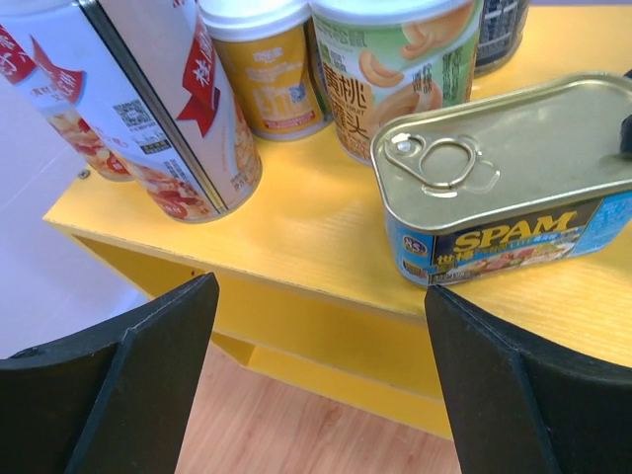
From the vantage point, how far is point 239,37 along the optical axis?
177mm

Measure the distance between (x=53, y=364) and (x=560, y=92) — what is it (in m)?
0.175

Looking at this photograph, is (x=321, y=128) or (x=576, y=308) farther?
(x=321, y=128)

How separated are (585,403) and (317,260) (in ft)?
0.434

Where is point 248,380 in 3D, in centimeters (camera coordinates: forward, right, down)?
(51.0, -9.8, 18.6)

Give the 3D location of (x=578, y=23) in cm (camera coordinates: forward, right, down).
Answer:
(24.0, 16.1, -13.7)

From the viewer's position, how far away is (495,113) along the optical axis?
0.482 ft

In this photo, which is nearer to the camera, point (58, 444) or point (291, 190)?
point (58, 444)

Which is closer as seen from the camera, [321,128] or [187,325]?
[187,325]

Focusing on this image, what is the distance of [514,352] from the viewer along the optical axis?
8.3cm

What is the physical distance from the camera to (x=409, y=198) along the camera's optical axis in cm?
13.4

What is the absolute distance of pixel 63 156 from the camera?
464mm

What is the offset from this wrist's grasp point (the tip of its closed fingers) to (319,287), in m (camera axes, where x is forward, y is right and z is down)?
(0.026, 0.000, 0.003)

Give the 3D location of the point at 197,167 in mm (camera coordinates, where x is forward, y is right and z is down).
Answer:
(178, -57, -34)

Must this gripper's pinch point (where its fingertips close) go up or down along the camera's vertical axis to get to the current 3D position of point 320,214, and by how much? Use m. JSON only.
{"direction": "up", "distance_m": 0.032}

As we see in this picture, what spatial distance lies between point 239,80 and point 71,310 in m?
0.493

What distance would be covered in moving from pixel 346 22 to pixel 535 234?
105mm

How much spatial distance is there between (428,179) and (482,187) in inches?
0.73

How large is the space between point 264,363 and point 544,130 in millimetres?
447

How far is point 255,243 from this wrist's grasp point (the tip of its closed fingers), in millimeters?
59

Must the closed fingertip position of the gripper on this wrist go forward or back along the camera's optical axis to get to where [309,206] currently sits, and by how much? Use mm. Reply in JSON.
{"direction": "forward", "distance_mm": 52}

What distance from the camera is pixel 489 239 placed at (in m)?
0.135

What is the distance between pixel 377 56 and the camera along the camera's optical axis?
0.152 metres

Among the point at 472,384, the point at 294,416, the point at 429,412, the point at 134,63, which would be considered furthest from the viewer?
the point at 294,416

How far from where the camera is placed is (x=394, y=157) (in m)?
0.145

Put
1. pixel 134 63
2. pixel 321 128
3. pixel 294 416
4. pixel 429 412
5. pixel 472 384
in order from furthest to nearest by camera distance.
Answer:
pixel 294 416
pixel 429 412
pixel 321 128
pixel 134 63
pixel 472 384

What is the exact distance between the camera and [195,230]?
20.7 centimetres
